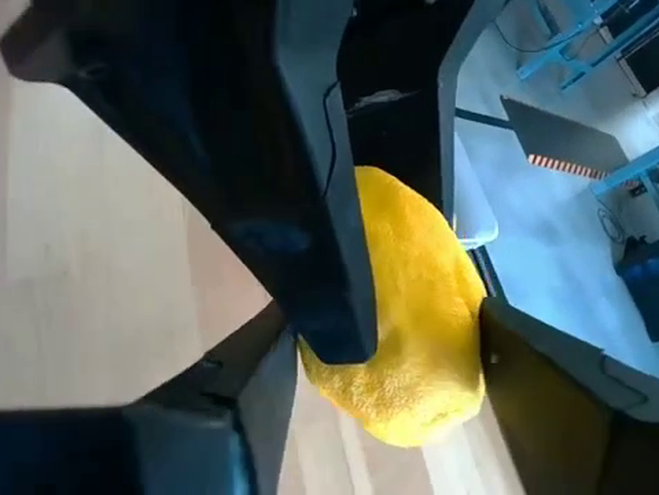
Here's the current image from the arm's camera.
Question: Work out which of the spot at [460, 310] and the spot at [636, 25] is closer to the camera. Tell me briefly.
Answer: Should be the spot at [460, 310].

Question: What's the range from the camera to the spot at [111, 279] in metres? Tell me briefly.
Answer: Estimated at 0.26 metres.

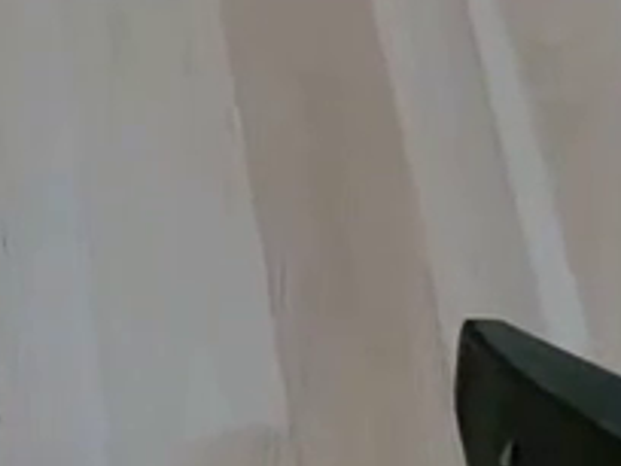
Question: Work out which of the spot at [235, 434] and the spot at [567, 452] is closer to the camera. Tell me briefly.
Answer: Should be the spot at [567, 452].

Question: What's the range from the camera to the spot at [202, 287] in metres? Tell me briefly.
Answer: Estimated at 0.26 metres.

